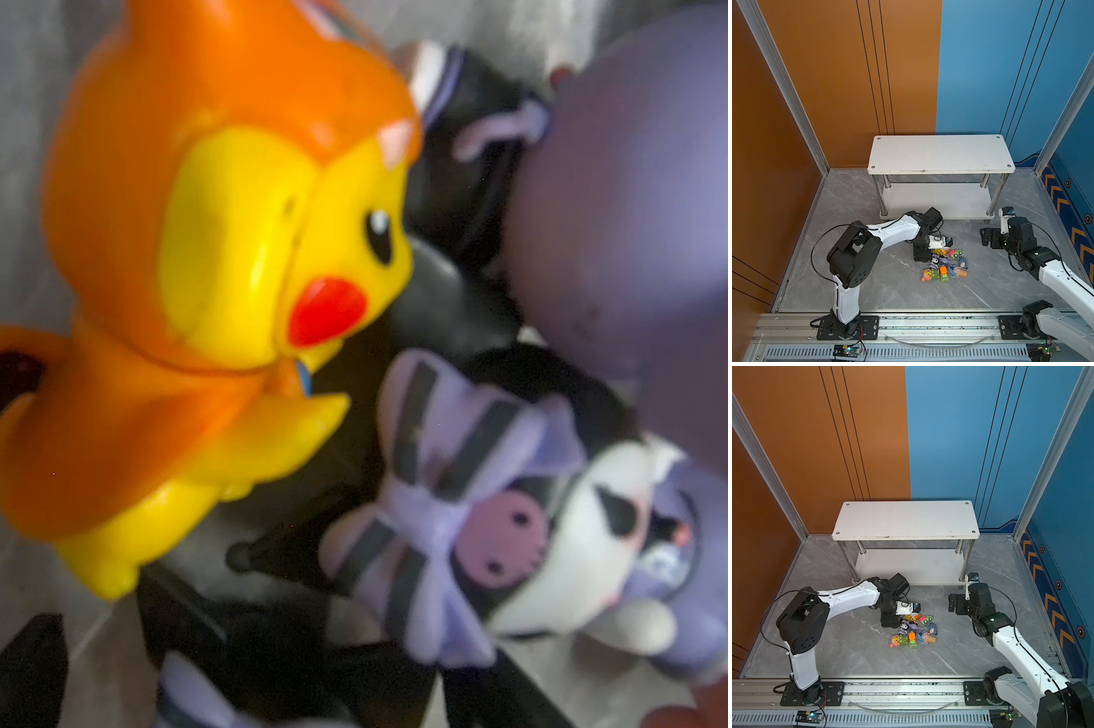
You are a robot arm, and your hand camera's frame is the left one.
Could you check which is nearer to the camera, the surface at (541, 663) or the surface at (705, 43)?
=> The surface at (705, 43).
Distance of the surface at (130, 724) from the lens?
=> 105 mm.
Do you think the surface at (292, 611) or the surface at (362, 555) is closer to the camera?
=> The surface at (362, 555).
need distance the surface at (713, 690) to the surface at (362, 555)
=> 66 mm.
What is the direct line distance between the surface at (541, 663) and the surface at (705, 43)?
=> 102 mm.
